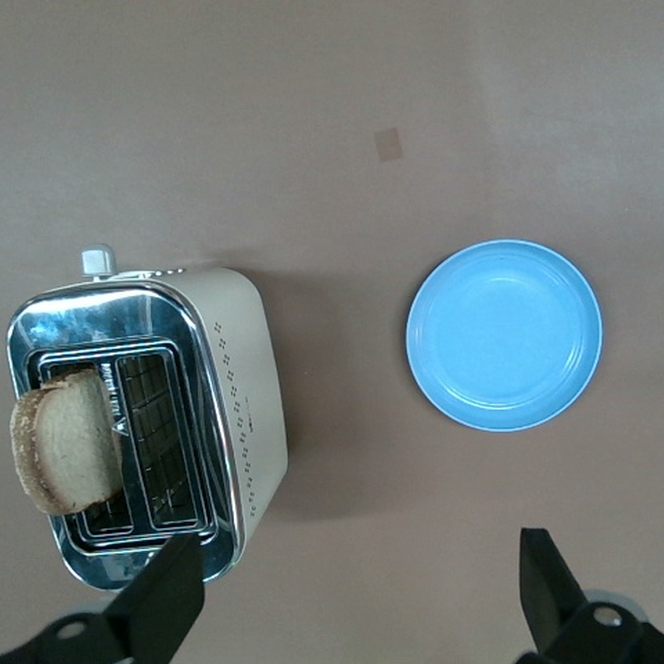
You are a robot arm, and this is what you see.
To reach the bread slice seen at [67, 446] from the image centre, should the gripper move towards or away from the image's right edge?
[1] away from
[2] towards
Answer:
[1]
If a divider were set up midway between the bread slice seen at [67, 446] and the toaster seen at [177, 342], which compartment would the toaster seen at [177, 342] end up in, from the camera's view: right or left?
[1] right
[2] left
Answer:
[1]
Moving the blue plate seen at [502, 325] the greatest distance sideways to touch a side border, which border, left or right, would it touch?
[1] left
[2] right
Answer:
[1]
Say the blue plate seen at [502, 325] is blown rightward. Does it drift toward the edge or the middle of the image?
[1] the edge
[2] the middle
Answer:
[1]
